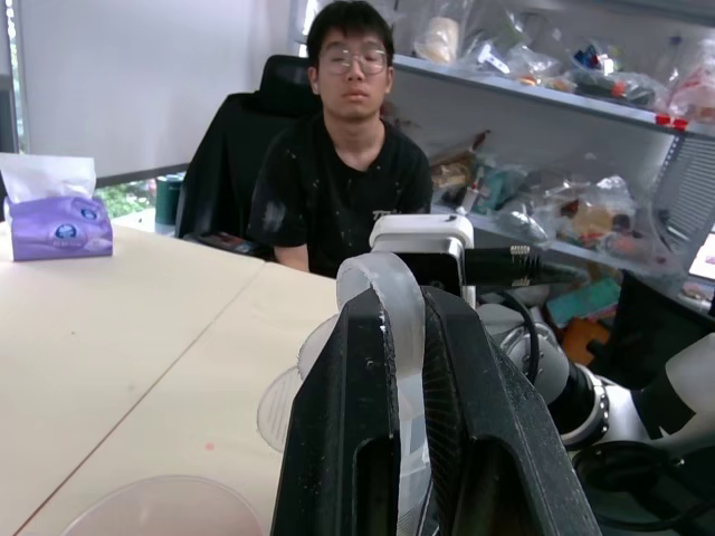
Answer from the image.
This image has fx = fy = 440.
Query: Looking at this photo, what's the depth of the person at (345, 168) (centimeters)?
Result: roughly 97.7 centimeters
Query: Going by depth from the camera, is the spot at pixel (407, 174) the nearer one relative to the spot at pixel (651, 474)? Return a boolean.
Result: false
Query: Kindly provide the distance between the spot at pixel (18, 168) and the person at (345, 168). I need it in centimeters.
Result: roughly 59.4 centimeters
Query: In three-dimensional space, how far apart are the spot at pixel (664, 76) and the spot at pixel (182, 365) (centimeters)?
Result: roughly 161.8 centimeters
